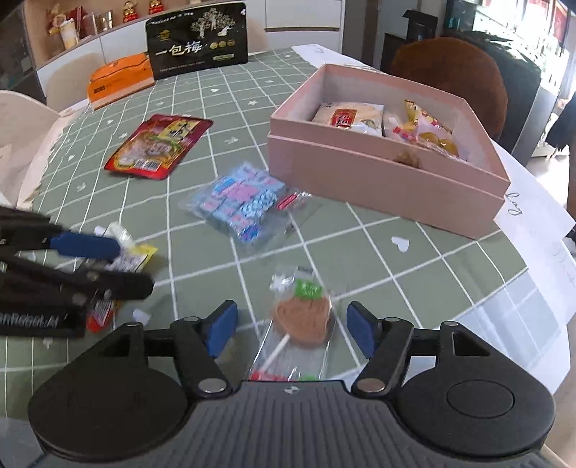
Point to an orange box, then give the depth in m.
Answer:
(118, 78), 0.398 m

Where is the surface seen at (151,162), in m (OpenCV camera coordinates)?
(-0.152, -0.088, 0.253)

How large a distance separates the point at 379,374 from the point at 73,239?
194mm

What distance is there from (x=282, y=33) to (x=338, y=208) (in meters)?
1.345

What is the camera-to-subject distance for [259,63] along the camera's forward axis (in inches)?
19.36

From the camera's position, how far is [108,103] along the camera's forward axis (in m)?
0.423

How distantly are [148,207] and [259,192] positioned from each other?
10.8 cm

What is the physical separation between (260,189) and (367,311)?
13.7 centimetres

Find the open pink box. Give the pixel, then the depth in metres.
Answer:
(378, 180), 0.195 metres

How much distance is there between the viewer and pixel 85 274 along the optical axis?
105mm

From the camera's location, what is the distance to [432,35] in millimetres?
1447

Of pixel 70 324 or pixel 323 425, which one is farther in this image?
pixel 70 324

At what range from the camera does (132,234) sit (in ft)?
0.664

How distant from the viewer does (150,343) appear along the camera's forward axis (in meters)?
0.077

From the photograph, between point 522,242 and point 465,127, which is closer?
point 522,242

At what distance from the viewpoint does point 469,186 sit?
16.6cm

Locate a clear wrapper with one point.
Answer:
(300,320)

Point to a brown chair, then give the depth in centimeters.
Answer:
(446,68), 68.6 centimeters

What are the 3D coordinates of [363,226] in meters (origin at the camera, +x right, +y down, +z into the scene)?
(0.056, -0.013, 0.208)

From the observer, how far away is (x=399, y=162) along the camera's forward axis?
178 mm
